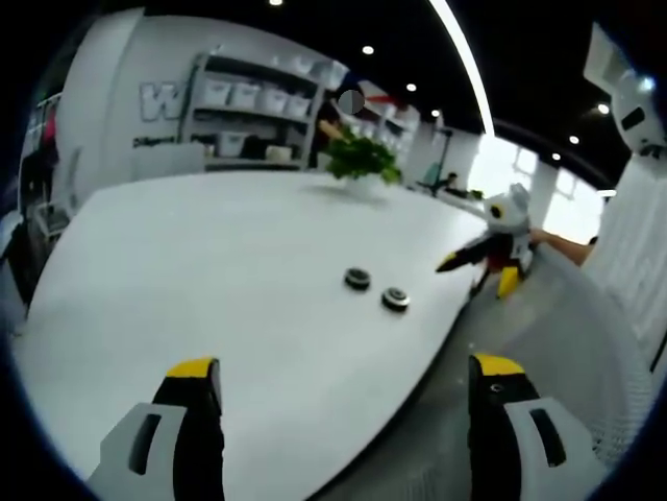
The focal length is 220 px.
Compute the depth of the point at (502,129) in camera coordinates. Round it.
339 cm
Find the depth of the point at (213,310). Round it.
23 cm
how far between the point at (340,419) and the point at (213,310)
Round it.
19 cm
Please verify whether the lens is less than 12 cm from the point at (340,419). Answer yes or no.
no
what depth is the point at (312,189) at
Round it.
94 cm
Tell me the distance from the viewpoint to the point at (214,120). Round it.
195 cm
